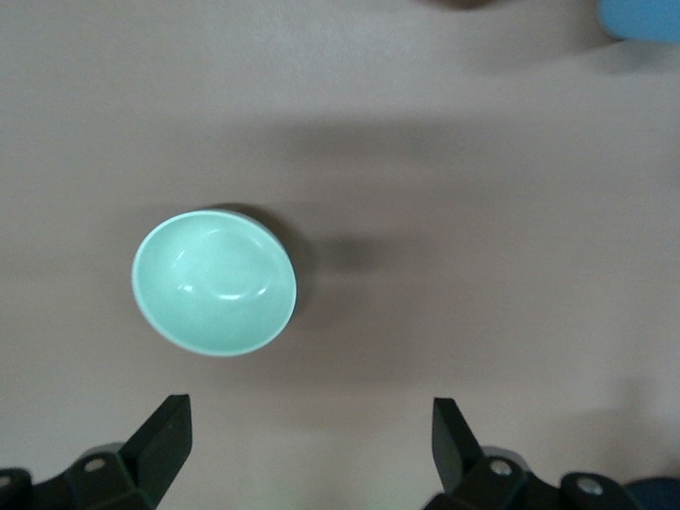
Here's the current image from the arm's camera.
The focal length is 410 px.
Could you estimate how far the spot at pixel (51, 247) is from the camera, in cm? 38.5 centimeters.
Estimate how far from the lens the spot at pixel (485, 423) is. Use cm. 46.7 centimeters.
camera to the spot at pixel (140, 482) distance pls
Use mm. 113 millimeters.
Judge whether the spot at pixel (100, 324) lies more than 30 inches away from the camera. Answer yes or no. No.
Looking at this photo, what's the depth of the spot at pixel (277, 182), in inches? 14.1 inches.
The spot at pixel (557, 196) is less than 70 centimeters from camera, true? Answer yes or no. Yes.
